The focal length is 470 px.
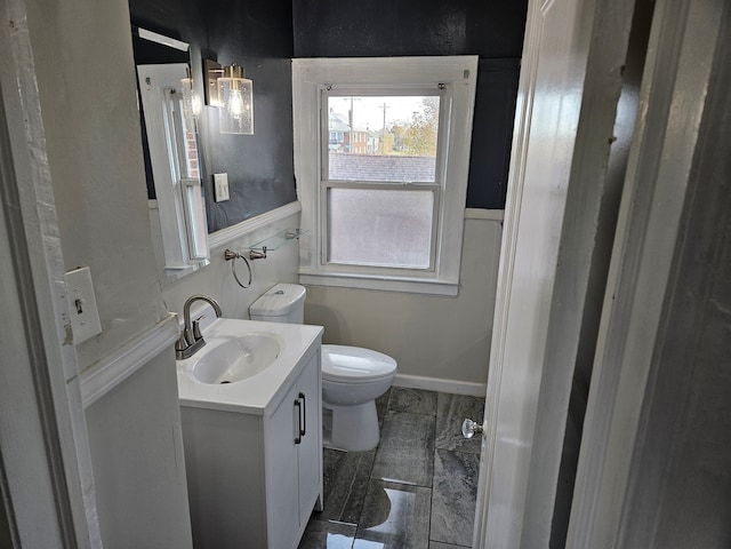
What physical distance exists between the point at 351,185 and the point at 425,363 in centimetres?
118

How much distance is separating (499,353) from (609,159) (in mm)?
702

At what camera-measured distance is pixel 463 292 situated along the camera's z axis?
2.77 meters

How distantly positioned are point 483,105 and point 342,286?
1.30m

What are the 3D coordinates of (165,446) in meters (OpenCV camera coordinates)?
(-0.41, 0.35, 0.97)

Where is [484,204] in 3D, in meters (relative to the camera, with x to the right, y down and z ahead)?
(0.66, -0.39, 2.61)

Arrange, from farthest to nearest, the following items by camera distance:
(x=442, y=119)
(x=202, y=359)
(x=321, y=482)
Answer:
(x=442, y=119)
(x=321, y=482)
(x=202, y=359)

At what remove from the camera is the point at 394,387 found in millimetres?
2996

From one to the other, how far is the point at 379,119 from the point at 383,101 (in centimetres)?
10

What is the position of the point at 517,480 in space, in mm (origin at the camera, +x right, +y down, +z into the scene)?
(221, 299, 683)

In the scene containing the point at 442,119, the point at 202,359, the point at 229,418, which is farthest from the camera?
the point at 442,119

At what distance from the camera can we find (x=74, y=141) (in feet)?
2.27

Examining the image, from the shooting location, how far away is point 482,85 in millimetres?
2447

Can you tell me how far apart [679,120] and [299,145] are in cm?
253

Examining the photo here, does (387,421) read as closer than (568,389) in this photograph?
No

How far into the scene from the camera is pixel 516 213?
3.23ft

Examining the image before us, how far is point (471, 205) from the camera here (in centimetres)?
263

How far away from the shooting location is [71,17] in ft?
2.20

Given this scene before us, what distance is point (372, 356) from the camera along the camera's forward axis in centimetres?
243

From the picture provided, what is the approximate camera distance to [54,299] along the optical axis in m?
0.59

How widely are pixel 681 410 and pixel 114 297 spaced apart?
81cm

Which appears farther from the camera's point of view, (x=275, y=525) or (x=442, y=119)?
(x=442, y=119)

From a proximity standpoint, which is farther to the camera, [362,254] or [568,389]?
[362,254]
